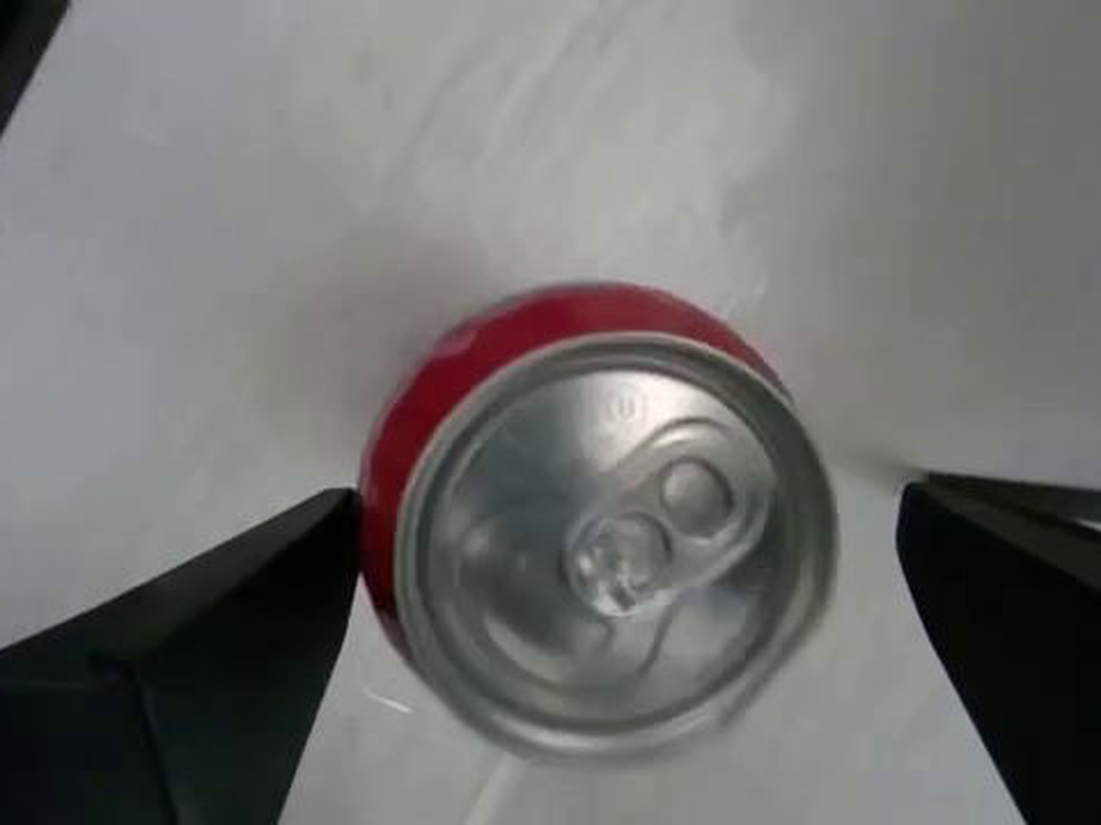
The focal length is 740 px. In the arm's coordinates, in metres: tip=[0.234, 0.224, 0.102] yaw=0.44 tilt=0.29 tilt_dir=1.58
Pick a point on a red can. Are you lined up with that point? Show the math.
Red can: at (597, 539)
Going straight down, the gripper lands at: (630, 534)
Gap right in the image ~ -0.009 m
Gap up in the image ~ 0.005 m
Image right, in the arm's axes = (cos(yaw), sin(yaw)) = (cos(0.44), sin(0.44)) = (0.905, 0.426)
Image up, in the arm's axes = (-sin(yaw), cos(yaw)) = (-0.426, 0.905)
Move = gap right * image right + gap up * image up = -0.009 * (0.905, 0.426) + 0.005 * (-0.426, 0.905) = (-0.010, 0.001) m
Target = tip + move = (0.234, 0.224) + (-0.010, 0.001) = (0.224, 0.225) m
Length of the move = sqrt((-0.010)**2 + 0.001**2) = 0.010 m
Lined up (within 0.02 m)? 0.010 < 0.02, so yes
